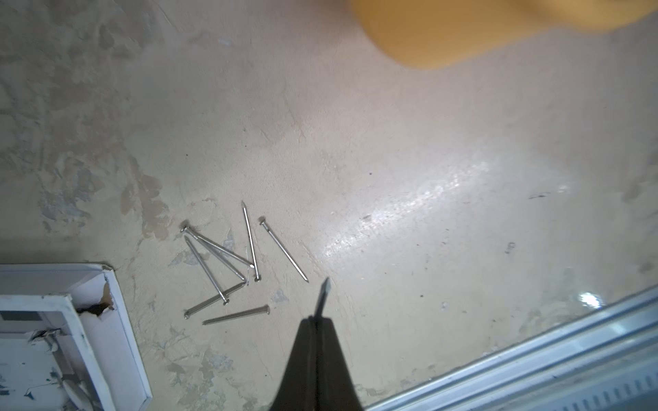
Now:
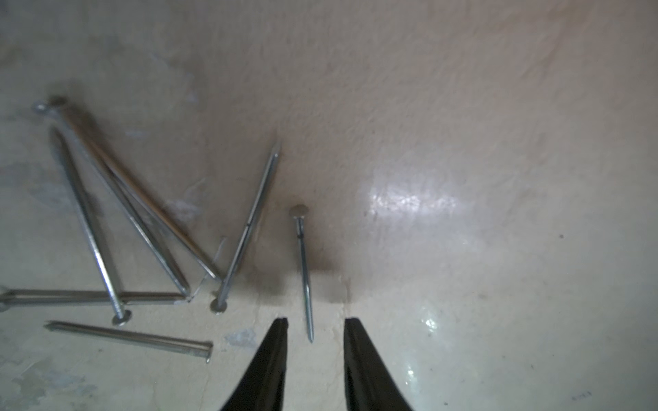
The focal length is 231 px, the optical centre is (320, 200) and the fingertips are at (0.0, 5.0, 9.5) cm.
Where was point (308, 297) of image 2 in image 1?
[291, 258]
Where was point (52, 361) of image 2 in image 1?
[210, 348]
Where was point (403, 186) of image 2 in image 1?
[291, 194]
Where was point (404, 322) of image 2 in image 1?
[343, 250]
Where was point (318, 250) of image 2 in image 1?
[280, 234]
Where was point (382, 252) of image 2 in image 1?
[305, 221]
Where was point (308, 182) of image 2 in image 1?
[260, 210]
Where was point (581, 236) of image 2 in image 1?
[379, 168]
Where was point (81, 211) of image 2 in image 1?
[199, 261]
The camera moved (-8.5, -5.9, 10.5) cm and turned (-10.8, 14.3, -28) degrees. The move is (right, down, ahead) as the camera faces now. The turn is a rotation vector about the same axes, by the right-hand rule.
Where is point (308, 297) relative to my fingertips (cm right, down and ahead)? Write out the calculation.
Match in image 1: (291, 258)
Lens distortion: small
With the camera's turn undone = (291, 258) rotated by (10.8, -14.3, 28) degrees = (218, 182)
Parallax in y = 182 - 297 = -115 px
Pixels from centre = 182 - 200 = -18 px
Depth = (focal length × move down - pixels from centre × move ahead) / parallax = (231 × (-5.9) - (-18) × 10.5) / (-115) = (-1362.9 - (-189)) / (-115) = -1173.9 / (-115) = 10.2 cm
Right of the camera ≈ -0.5 cm
Down from the camera ≈ 4.1 cm
From the fingertips = (right, down, depth) - fingertips = (-0.5, 4.1, 10.2) - (0.0, 5.0, 9.5) = (-0.5, -0.9, 0.7) cm
If I closed now, would that point be between the fingertips? maybe
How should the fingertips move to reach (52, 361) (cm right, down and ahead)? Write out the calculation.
Match in image 1: (210, 348)
Lens distortion: small
With the camera's turn undone = (210, 348) rotated by (10.8, -14.3, 28) degrees = (86, 228)
Parallax in y = 228 - 361 = -133 px
Pixels from centre = 228 - 200 = 28 px
Depth = (focal length × move down - pixels from centre × move ahead) / parallax = (231 × (-5.9) - 28 × 10.5) / (-133) = (-1362.9 - 294) / (-133) = -1656.9 / (-133) = 12.5 cm
Right of the camera ≈ -14.6 cm
Down from the camera ≈ 8.3 cm
From the fingertips = (right, down, depth) - fingertips = (-14.6, 8.3, 12.5) - (0.0, 5.0, 9.5) = (-14.6, 3.3, 3.0) cm
If I closed now, would that point be between the fingertips? no
